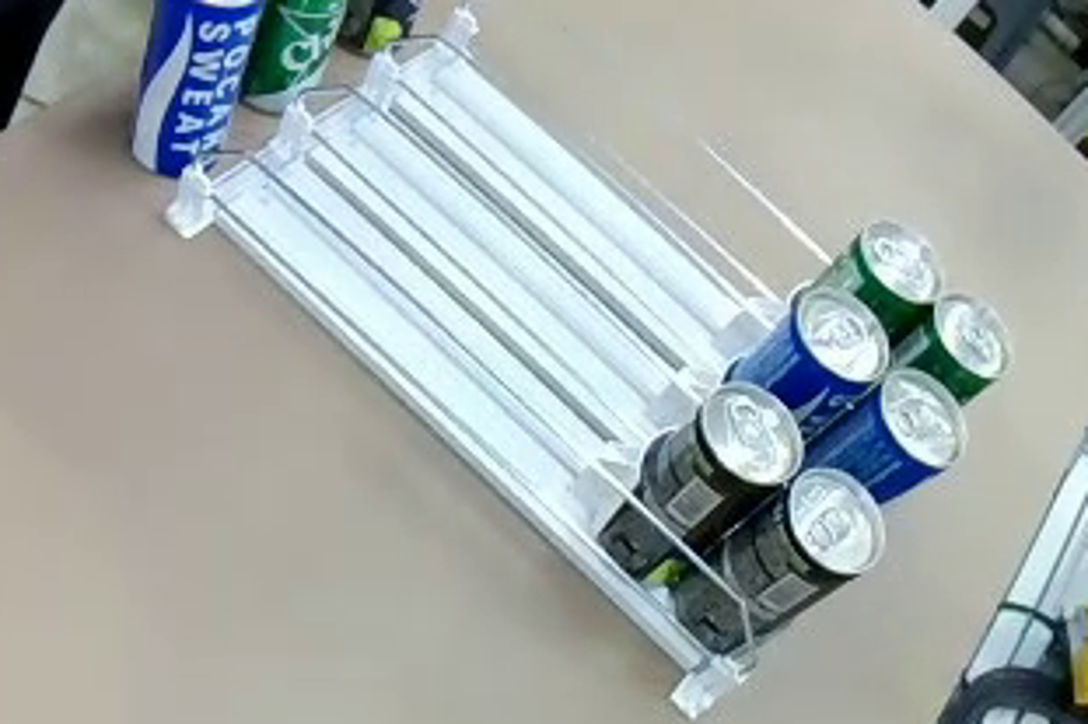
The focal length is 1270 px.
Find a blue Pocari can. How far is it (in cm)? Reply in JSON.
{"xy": [823, 358], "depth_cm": 56.3}
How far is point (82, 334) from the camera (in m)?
0.603
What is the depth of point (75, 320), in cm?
60.5
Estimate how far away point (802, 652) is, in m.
0.669
